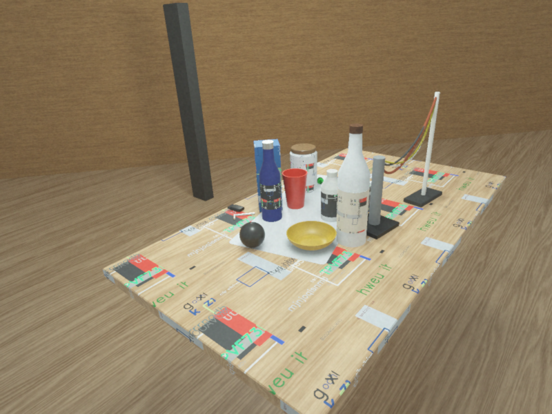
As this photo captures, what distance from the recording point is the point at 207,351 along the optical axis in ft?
2.232

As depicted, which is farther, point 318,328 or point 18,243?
point 18,243

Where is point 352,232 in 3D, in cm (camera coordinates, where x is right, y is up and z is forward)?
(19.1, -6.4, 91.9)

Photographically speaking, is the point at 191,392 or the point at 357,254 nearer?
the point at 357,254

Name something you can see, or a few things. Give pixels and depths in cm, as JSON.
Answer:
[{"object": "cup", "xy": [294, 187], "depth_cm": 110.4}, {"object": "jar", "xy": [306, 161], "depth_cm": 119.5}, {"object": "bottle", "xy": [353, 192], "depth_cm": 87.2}]

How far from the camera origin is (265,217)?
1.077 metres

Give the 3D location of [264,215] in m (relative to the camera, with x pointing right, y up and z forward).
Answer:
(-0.033, -0.025, 1.078)

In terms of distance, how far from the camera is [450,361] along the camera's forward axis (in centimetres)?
138.9

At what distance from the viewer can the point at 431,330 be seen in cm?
152.8

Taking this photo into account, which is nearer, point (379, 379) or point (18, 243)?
point (379, 379)

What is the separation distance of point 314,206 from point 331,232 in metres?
0.203

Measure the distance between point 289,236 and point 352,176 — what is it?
22.9 cm

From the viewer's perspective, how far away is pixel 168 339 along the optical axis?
5.096 ft

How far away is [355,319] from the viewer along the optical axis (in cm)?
71.0

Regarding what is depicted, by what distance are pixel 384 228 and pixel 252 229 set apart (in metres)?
0.353

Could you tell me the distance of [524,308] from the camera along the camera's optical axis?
63.62 inches

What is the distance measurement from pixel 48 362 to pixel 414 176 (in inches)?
62.49

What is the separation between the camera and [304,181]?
1.108 metres
